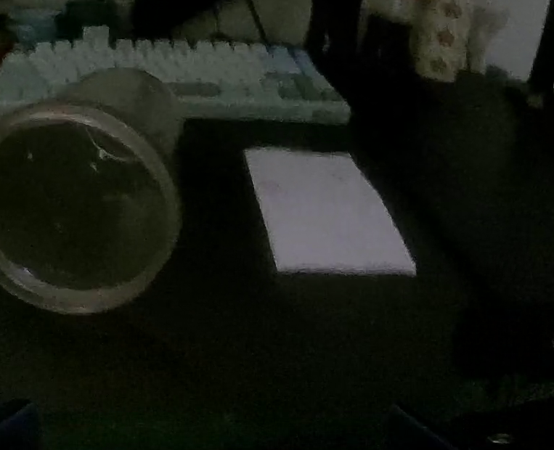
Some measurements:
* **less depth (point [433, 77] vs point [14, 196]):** Point [14, 196].
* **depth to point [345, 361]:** 23.8 centimeters.
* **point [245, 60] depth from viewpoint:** 51.9 centimeters.
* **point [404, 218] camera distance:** 36.0 centimeters.
